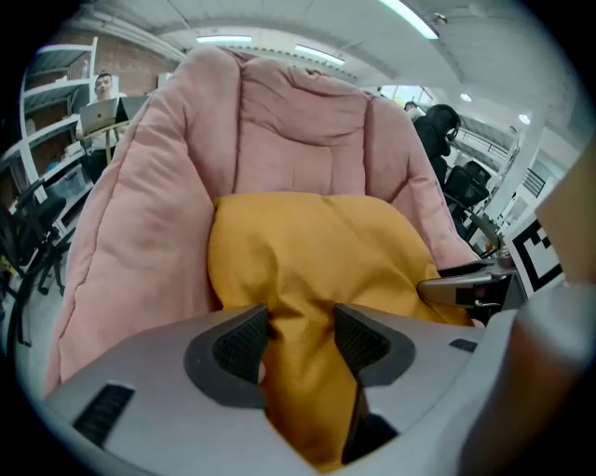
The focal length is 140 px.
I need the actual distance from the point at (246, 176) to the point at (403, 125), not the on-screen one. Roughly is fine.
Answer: Around 464 millimeters.
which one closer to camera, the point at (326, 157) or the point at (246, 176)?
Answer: The point at (246, 176).
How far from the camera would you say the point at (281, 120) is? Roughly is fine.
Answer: Around 263 millimeters.
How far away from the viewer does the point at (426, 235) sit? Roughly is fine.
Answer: Around 241 millimeters.
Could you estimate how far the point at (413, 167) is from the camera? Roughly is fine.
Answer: Around 286 millimeters.
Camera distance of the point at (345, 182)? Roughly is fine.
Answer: Around 349 millimeters.
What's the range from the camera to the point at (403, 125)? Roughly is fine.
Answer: Around 291 millimeters.
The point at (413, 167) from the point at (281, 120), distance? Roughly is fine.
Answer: Around 349 millimeters.
